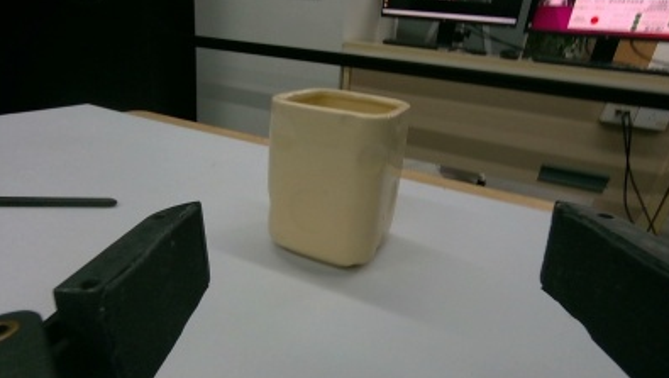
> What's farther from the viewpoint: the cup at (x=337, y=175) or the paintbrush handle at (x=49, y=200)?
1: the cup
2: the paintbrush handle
2: the paintbrush handle
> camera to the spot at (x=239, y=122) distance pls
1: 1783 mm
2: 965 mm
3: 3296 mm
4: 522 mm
1: 1783 mm
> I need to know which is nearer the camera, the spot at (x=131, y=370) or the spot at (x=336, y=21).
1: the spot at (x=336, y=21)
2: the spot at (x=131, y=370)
2: the spot at (x=131, y=370)
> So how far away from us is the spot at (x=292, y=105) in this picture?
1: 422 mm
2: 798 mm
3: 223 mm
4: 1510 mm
3: 223 mm
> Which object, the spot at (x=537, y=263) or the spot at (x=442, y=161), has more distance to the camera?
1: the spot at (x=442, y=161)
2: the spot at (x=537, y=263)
1: the spot at (x=442, y=161)
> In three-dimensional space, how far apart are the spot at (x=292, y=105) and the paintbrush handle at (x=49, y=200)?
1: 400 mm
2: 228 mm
2: 228 mm
